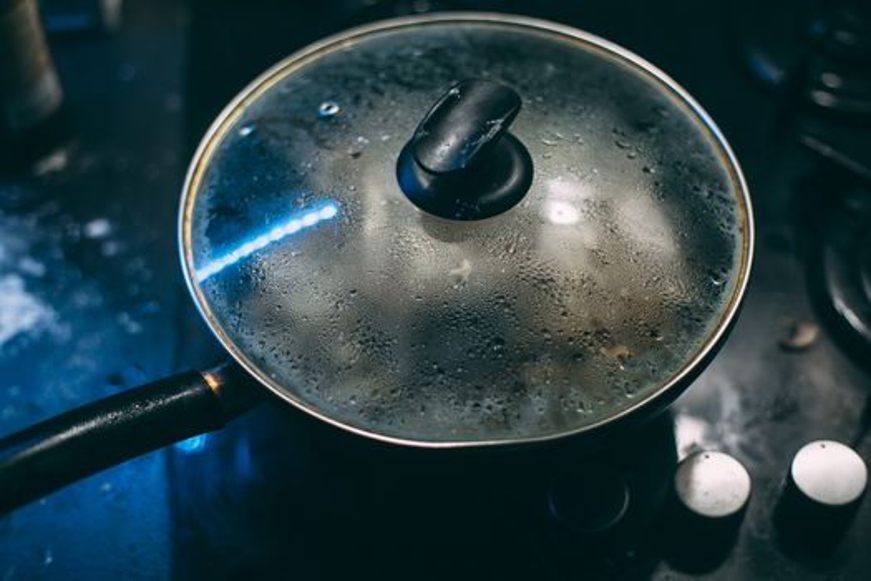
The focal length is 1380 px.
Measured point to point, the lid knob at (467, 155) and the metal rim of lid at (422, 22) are 15 centimetres apart.
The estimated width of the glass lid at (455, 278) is 25 centimetres.
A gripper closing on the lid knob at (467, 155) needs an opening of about 6 centimetres.
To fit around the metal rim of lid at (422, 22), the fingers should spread 28 centimetres.
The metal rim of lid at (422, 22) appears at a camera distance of 71 centimetres.
